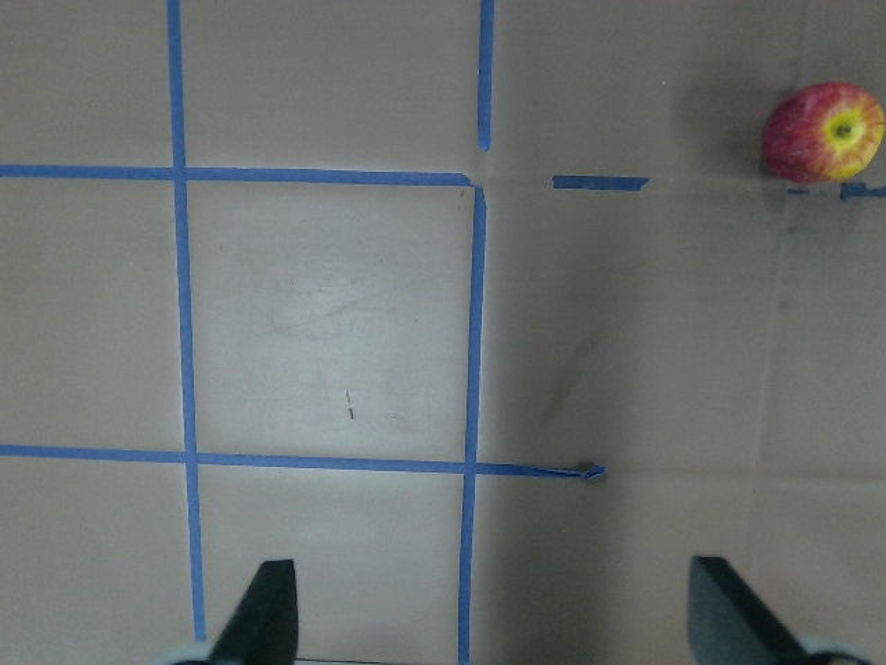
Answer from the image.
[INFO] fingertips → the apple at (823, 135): 16 inches
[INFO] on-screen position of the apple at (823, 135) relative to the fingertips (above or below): above
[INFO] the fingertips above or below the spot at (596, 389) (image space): below
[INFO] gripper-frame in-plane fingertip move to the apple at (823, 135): right 10 inches, up 6 inches
